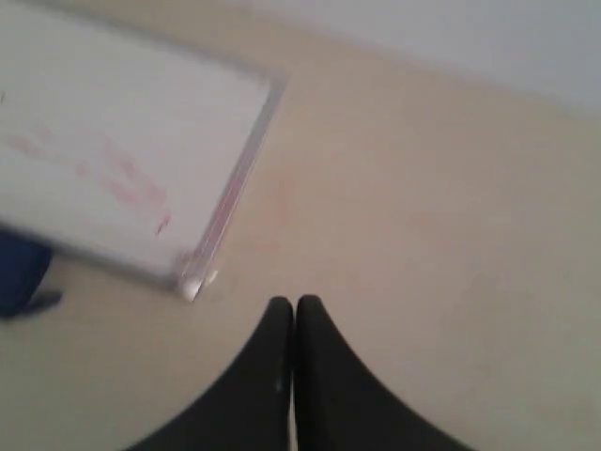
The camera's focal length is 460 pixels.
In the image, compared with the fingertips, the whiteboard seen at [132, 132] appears higher.
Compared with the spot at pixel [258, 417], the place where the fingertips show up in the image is higher.
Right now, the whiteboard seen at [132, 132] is 429 mm from the gripper tips.
